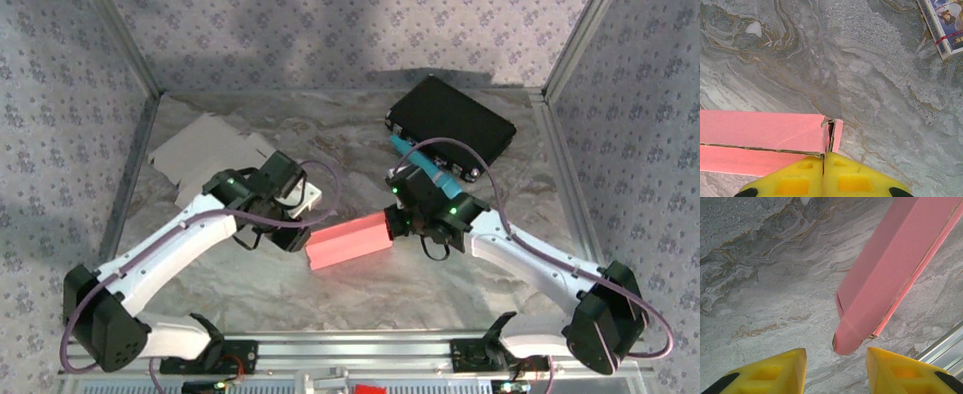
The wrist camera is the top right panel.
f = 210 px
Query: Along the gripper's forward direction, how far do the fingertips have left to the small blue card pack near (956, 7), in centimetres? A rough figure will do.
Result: ~15 cm.
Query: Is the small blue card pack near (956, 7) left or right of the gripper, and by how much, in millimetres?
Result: Right by 136 mm.
